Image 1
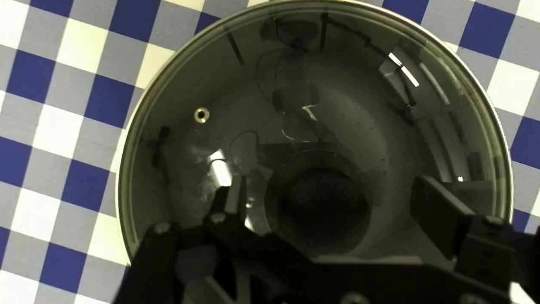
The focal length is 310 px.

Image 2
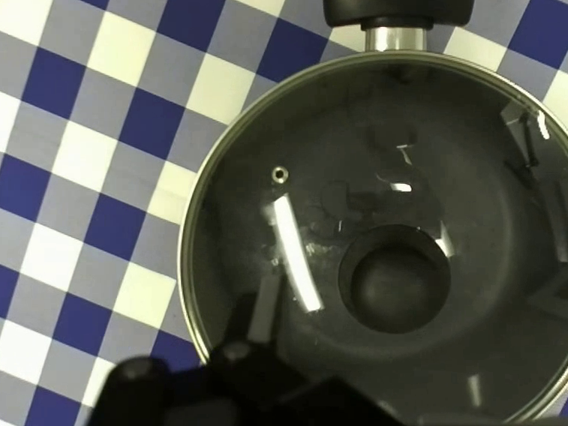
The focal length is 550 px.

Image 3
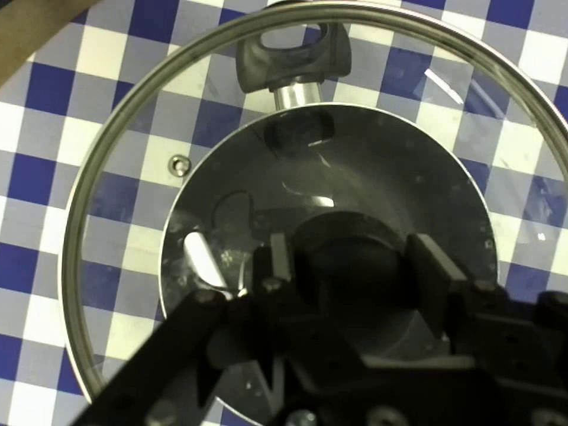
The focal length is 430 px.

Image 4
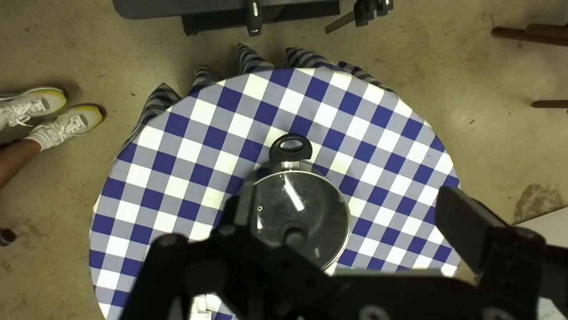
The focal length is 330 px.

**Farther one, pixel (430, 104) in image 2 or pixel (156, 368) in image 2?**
Pixel (430, 104) in image 2

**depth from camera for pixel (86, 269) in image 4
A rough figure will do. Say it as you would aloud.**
One hundred fifty-three centimetres

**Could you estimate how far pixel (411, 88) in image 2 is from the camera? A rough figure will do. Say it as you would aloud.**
Thirty-two centimetres

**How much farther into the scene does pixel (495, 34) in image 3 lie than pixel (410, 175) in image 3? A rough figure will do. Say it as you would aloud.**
Nineteen centimetres

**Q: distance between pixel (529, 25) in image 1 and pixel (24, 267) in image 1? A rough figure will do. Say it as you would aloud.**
Fifty-six centimetres

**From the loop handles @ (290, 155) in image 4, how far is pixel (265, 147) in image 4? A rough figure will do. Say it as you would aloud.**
Eleven centimetres

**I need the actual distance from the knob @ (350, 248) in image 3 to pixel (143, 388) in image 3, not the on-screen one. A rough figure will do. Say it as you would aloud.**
Nine centimetres

